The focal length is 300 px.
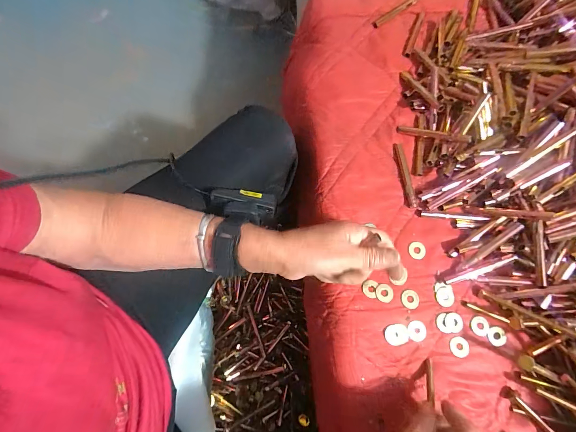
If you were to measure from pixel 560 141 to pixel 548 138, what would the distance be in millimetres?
12

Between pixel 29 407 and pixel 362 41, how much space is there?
1.810 ft

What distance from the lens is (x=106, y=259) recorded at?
0.32 m

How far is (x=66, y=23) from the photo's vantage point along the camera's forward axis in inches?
40.32

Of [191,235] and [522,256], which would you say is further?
[522,256]

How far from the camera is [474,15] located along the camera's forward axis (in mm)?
481

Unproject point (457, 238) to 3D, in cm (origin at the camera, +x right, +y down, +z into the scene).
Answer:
(21.6, 2.8, 38.8)

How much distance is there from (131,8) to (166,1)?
14.9 cm

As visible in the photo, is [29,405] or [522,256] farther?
[522,256]

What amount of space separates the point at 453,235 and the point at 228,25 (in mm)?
940

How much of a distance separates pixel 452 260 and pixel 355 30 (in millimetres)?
364

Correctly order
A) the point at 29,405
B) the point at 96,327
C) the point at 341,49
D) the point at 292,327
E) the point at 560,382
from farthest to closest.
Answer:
the point at 292,327 > the point at 341,49 > the point at 560,382 > the point at 96,327 > the point at 29,405

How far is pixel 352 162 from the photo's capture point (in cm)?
40.7

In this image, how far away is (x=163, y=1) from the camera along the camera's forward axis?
3.101 feet

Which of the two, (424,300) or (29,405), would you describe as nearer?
(29,405)

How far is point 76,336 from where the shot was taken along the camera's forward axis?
0.26 meters

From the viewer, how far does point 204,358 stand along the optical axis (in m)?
0.47

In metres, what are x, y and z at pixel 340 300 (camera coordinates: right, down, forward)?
(0.063, 0.102, 0.365)

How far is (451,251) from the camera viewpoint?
14.96 inches

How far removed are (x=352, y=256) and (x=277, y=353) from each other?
0.37m

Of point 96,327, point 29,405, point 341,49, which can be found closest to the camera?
point 29,405

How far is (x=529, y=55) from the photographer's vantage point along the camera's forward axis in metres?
0.40

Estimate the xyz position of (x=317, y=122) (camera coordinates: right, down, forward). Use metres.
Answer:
(0.040, -0.130, 0.422)
